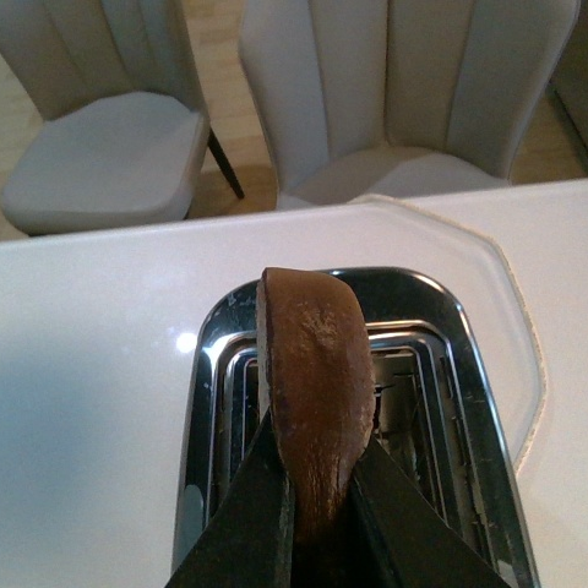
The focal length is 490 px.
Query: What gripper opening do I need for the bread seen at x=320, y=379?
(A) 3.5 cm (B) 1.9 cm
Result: (B)
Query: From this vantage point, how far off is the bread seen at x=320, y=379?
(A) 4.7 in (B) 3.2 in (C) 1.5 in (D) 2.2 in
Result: (B)
